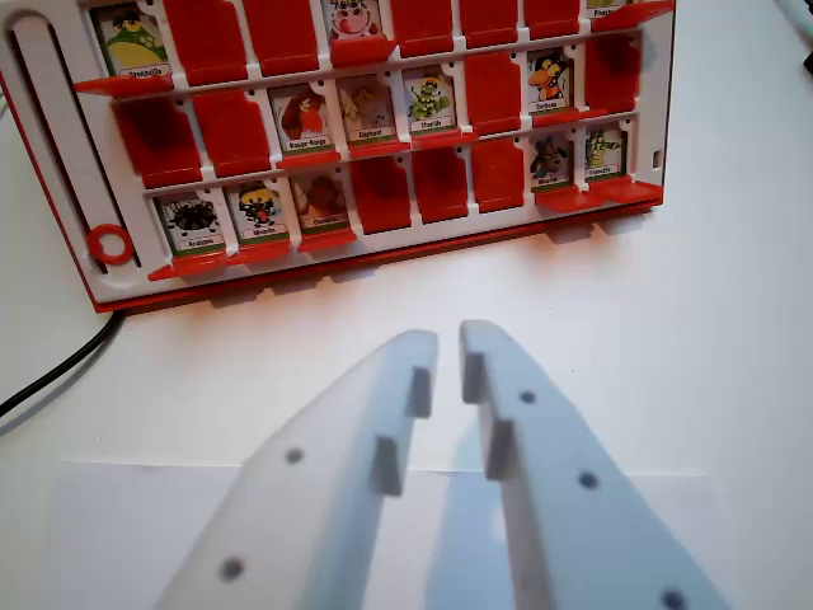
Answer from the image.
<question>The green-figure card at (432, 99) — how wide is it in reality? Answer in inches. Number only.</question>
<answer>0.9</answer>
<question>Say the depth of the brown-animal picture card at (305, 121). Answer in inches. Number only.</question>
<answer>8.3</answer>
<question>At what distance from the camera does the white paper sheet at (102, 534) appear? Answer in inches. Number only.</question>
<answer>7.4</answer>
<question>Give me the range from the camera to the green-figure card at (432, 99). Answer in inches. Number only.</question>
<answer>8.5</answer>
